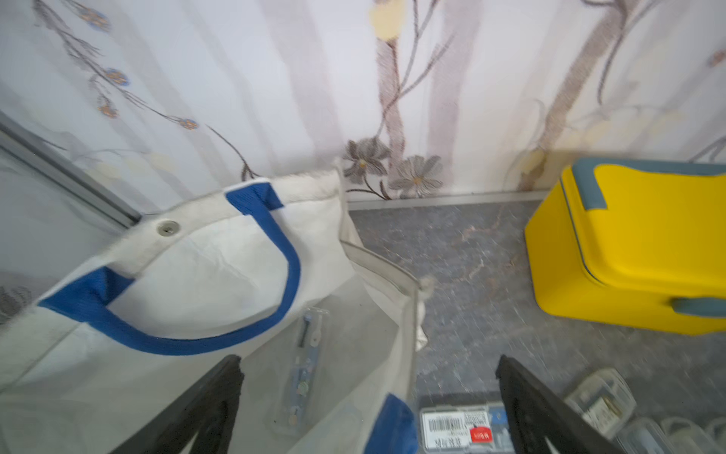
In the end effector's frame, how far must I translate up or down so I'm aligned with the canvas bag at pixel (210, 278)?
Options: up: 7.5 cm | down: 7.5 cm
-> down: 7.5 cm
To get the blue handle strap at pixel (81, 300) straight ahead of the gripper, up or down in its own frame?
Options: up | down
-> down
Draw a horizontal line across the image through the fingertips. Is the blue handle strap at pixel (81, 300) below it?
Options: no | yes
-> no
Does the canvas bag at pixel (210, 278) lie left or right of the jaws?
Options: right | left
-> left
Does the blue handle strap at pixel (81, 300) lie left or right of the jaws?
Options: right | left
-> left
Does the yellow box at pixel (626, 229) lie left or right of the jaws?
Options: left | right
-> right
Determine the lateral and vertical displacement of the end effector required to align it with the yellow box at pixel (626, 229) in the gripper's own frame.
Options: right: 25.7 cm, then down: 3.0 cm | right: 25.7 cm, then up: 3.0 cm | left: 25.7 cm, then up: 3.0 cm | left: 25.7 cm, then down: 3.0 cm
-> right: 25.7 cm, then down: 3.0 cm
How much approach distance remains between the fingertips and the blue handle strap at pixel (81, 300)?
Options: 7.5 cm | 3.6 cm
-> 7.5 cm
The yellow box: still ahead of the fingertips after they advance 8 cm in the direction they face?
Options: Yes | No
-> Yes
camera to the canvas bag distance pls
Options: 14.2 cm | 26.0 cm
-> 26.0 cm
